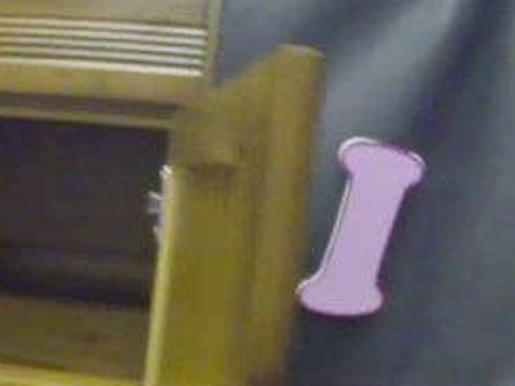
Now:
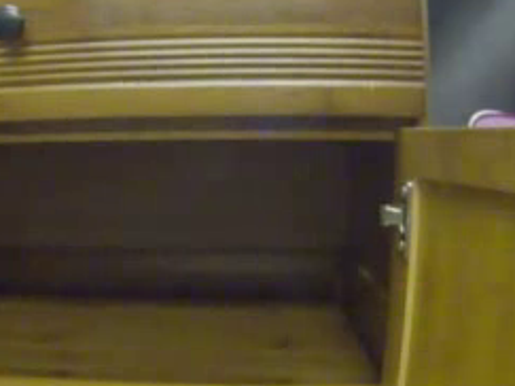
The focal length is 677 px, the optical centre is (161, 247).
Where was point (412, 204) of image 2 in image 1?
[167, 190]
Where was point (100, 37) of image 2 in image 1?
out of view
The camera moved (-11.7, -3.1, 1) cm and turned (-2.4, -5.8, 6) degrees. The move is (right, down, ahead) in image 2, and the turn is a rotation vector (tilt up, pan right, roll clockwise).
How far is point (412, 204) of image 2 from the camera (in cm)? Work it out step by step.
Same point in image 1: (167, 190)
Lens distortion: too large to triangulate
Estimated depth ≈ 41.4 cm
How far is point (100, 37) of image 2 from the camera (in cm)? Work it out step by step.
Same point in image 1: out of view, so can't triangulate
Estimated depth ≈ 42.6 cm
